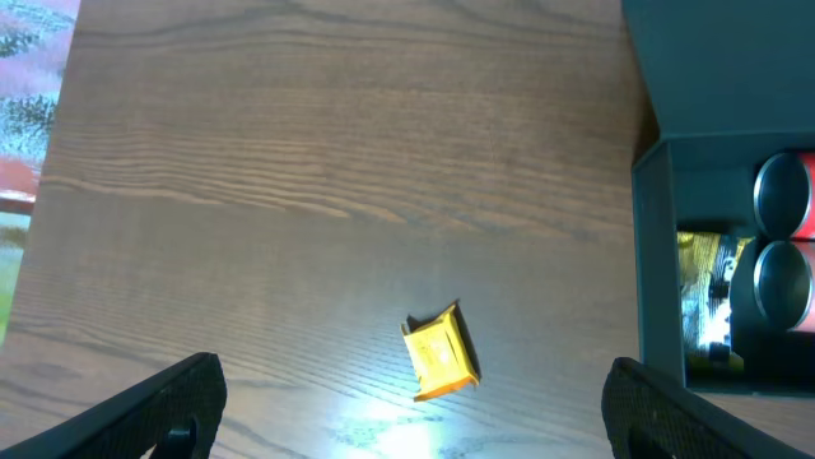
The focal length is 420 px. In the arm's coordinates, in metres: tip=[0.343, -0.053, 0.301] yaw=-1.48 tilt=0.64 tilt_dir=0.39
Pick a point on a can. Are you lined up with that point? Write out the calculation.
Can: at (782, 189)
Going straight down, the gripper lands at: (476, 312)
Gap right in the picture ≈ 0.241 m
Gap up in the picture ≈ 0.102 m
Picture right, in the arm's axes = (cos(yaw), sin(yaw)) = (cos(-1.48), sin(-1.48)) = (0.091, -0.996)
Picture up, in the arm's axes = (-sin(yaw), cos(yaw)) = (0.996, 0.091)
Move = gap right × picture right + gap up × picture up = 0.241 × (0.091, -0.996) + 0.102 × (0.996, 0.091) = (0.124, -0.231) m
Target = tip + move = (0.343, -0.053) + (0.124, -0.231) = (0.467, -0.284) m
Distance to move = √(0.124² + (-0.231)²) = 0.262 m
Lined up (within 0.02 m)? 0.262 ≥ 0.02, so no
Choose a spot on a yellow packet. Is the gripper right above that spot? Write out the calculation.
Yellow packet: at (439, 357)
Going straight down, the gripper lands at: (476, 312)
Gap right in the picture ≈ -0.032 m
Gap up in the picture ≈ -0.039 m
Picture right, in the arm's axes = (cos(yaw), sin(yaw)) = (cos(-1.48), sin(-1.48)) = (0.091, -0.996)
Picture up, in the arm's axes = (-sin(yaw), cos(yaw)) = (0.996, 0.091)
Move = gap right × picture right + gap up × picture up = -0.032 × (0.091, -0.996) + (-0.039) × (0.996, 0.091) = (-0.042, 0.028) m
Target = tip + move = (0.343, -0.053) + (-0.042, 0.028) = (0.301, -0.025) m
Distance to move = √((-0.042)² + 0.028²) = 0.050 m
Lined up (within 0.02 m)? 0.050 ≥ 0.02, so no
